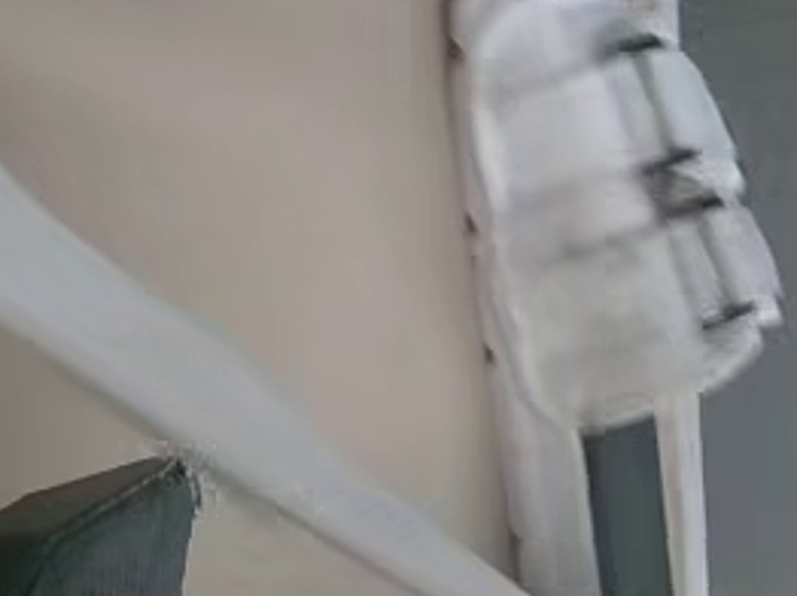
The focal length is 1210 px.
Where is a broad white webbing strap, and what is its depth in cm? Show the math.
Pixel: (625, 259)
Endpoints: (479, 236), (734, 153)
Size in pixels = √((734 − 479)² + (236 − 153)²) = 268 px
Real size ≈ 6.7 cm
Distance = focal length × real size / size in pixels = 1210 × 6.7 / 268 = 30.2 cm
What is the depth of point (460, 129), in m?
0.290
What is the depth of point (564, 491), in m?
0.313
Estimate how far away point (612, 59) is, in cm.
28.1
